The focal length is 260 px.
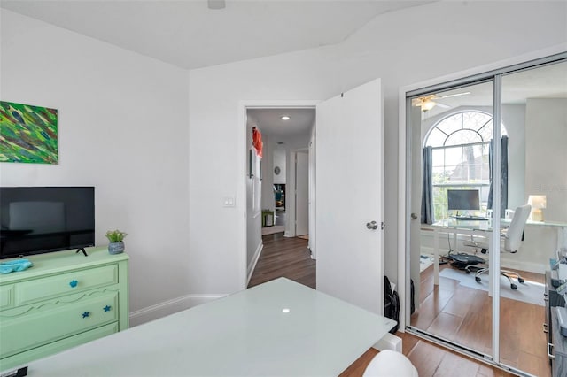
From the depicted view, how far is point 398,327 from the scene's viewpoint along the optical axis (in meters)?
2.19

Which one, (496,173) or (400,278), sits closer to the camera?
(496,173)

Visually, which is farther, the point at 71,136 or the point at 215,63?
the point at 215,63

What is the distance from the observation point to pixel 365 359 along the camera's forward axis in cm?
91

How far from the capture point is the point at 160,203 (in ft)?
8.16

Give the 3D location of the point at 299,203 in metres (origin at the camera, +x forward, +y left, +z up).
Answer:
(6.07, -0.39, -0.34)

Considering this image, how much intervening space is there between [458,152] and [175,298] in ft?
9.44

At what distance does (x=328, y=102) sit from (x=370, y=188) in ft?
3.01

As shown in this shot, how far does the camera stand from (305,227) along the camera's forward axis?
6.16 metres

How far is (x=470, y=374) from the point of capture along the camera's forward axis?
65.8 inches

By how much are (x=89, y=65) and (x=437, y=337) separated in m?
3.55

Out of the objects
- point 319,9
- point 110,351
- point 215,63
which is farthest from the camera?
point 215,63

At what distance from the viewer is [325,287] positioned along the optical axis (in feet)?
8.13

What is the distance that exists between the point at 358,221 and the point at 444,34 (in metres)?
1.56

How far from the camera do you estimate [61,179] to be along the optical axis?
6.44 ft

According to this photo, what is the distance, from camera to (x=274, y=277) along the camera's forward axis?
3.47 metres

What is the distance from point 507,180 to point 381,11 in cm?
165

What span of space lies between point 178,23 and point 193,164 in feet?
4.03

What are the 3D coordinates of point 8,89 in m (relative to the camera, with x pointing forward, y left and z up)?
(1.78, 1.89, 0.68)

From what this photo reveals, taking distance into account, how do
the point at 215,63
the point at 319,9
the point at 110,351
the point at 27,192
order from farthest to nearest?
the point at 215,63 > the point at 319,9 > the point at 27,192 > the point at 110,351

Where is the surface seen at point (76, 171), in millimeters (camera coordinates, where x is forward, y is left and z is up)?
(2027, 1626, 136)

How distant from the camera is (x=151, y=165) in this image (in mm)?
2426
